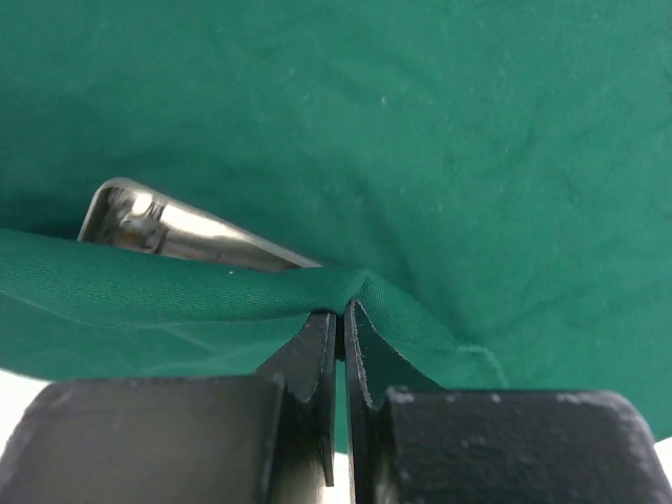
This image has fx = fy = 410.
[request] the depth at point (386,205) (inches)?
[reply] 10.9 in.
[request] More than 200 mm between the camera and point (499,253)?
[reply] Yep.
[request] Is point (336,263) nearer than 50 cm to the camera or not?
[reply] Yep.
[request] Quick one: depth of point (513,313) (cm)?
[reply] 31.6 cm.
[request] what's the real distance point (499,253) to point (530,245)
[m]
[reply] 0.025 m.
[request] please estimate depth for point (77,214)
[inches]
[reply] 9.6 in.
